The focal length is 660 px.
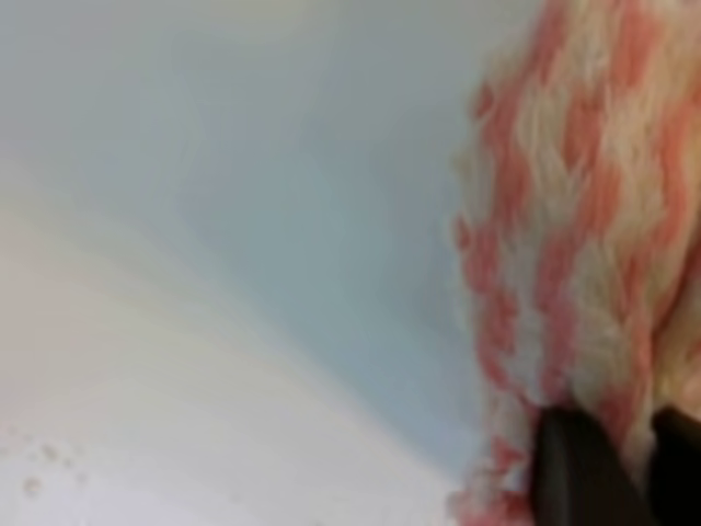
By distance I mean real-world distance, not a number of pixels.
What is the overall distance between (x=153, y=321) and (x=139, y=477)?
48mm

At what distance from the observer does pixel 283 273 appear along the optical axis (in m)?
0.180

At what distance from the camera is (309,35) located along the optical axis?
0.168m

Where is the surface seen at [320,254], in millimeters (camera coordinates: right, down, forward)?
(-5, -7, 176)

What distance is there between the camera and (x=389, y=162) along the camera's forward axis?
168mm

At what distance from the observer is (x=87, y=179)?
19.1 centimetres

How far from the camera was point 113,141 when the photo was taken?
18.7 cm

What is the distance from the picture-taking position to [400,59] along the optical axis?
16.3 cm

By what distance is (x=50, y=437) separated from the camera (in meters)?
0.208

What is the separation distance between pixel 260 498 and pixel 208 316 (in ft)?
0.178

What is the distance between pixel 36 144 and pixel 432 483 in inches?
5.73

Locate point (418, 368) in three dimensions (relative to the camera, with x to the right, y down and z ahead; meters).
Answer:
(0.021, 0.023, 0.174)

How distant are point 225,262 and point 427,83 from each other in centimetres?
7.1

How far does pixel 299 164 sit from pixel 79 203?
67 mm

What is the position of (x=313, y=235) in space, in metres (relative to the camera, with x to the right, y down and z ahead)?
(-0.007, -0.013, 0.176)

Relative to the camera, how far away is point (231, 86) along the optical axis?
0.575 feet

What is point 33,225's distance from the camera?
0.197m

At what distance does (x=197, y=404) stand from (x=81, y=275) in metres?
0.051
